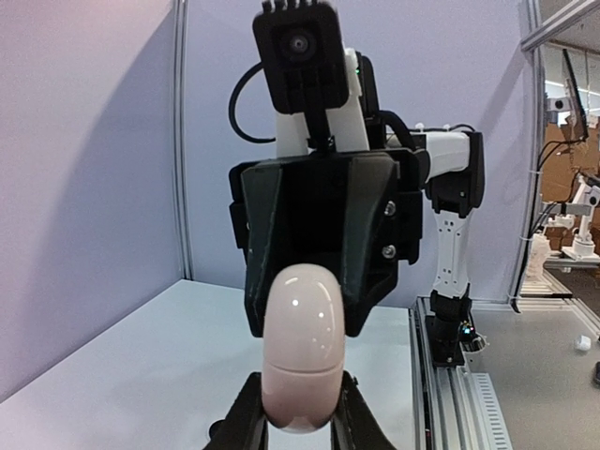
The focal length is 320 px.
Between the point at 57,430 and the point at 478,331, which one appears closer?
the point at 57,430

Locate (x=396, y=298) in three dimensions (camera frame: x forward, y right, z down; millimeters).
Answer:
(879, 287, 227)

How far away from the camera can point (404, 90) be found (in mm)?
739

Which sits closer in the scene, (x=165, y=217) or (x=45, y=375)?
(x=45, y=375)

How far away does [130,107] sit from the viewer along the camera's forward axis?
0.718 meters

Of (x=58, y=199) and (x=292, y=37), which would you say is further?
(x=58, y=199)

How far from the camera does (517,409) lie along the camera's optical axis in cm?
40.4

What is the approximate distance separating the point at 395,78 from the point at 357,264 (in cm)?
77.6

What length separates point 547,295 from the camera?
785mm

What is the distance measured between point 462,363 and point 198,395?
51.9 centimetres

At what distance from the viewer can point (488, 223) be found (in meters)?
0.756

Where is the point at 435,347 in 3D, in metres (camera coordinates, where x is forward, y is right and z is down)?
(0.608, 0.298, 0.273)

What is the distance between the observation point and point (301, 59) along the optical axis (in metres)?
0.125

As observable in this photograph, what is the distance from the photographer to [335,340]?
7.1 cm

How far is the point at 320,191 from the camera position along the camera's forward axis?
0.511 feet

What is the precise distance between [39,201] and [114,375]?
375 mm

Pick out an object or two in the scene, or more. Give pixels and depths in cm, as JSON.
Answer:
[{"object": "case", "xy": [302, 348], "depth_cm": 6.8}]

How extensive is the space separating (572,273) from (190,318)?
4.487 ft
